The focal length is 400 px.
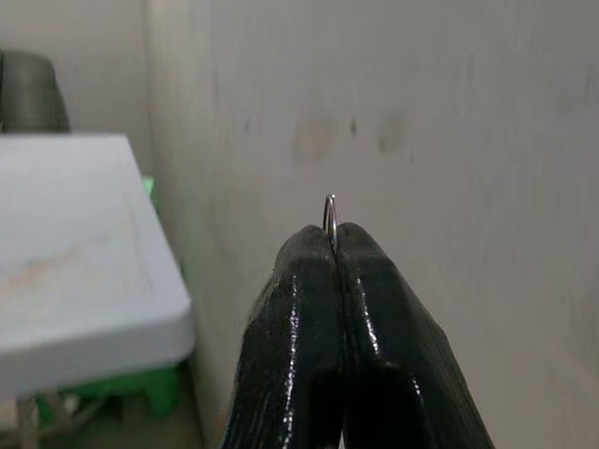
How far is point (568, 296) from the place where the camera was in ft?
0.549

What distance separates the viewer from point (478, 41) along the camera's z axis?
0.197 metres

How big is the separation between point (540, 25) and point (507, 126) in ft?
0.142

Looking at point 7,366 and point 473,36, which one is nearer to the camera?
point 473,36

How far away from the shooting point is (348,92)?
304mm

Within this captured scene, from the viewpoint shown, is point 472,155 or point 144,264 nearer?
point 472,155

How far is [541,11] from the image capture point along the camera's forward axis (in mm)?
170

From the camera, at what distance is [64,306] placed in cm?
29.9

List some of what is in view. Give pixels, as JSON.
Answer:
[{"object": "thin metal key ring", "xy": [329, 210]}]

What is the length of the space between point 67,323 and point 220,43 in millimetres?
492

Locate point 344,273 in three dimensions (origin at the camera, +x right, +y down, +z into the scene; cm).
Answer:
(0.8, 0.9, 7.3)

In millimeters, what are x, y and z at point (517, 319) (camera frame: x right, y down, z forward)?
(103, 45, 187)

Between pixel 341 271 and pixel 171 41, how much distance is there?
1.085 m

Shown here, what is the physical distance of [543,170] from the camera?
0.173m

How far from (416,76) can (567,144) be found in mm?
100

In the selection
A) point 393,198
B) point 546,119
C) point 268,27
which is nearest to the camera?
point 546,119

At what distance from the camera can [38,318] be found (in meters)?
0.283

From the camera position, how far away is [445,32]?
0.706 ft
